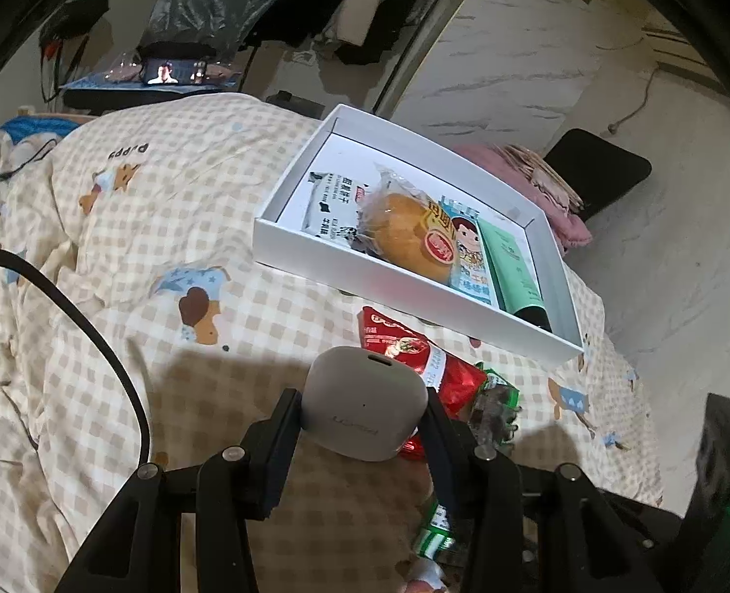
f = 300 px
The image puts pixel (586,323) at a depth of 0.34 m.
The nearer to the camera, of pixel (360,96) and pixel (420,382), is pixel (420,382).
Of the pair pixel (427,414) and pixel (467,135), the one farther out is pixel (467,135).
